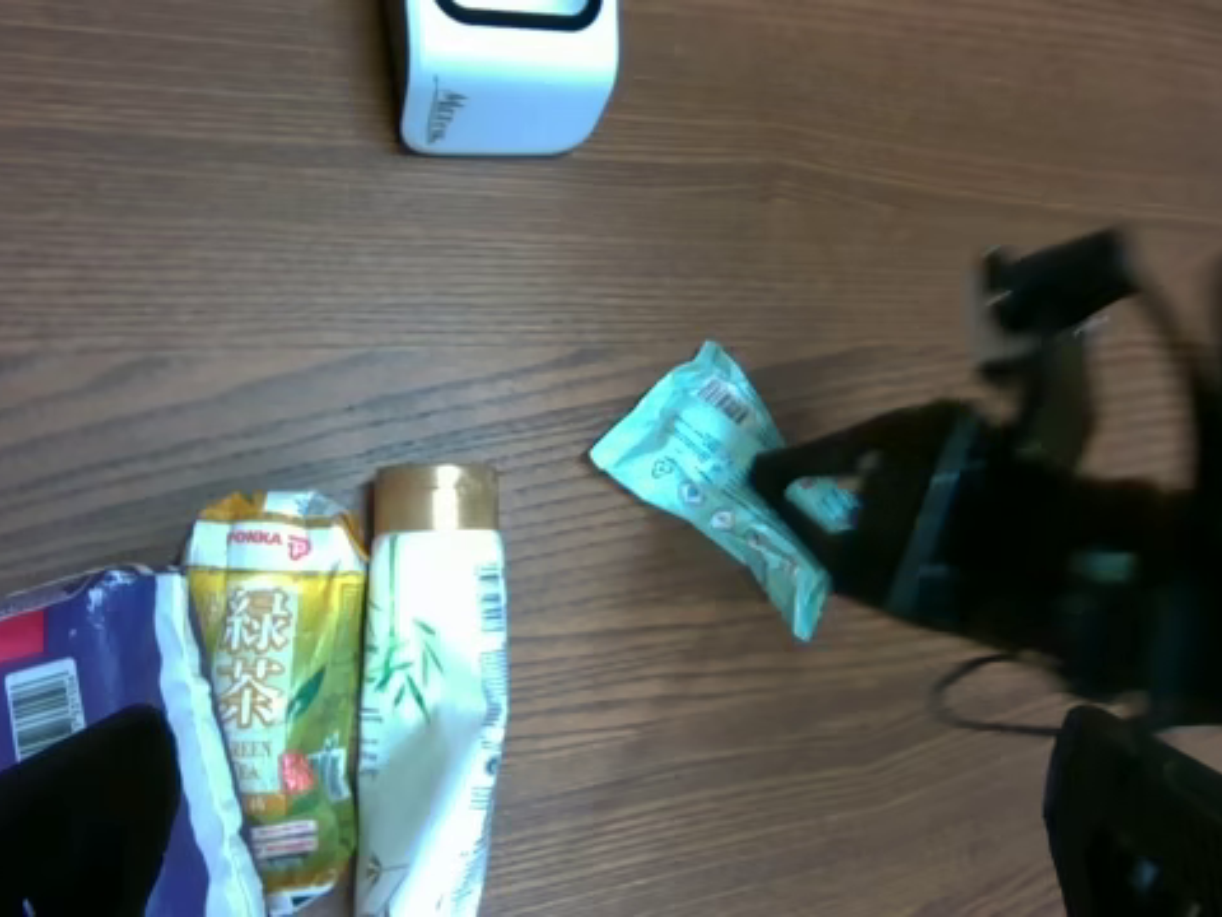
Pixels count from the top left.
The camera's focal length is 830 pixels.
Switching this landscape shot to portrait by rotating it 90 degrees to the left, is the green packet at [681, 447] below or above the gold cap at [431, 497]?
above
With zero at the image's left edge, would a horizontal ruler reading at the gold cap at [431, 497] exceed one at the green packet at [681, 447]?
no
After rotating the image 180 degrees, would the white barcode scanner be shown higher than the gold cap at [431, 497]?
no
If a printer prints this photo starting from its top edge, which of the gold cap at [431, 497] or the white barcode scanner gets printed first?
the white barcode scanner
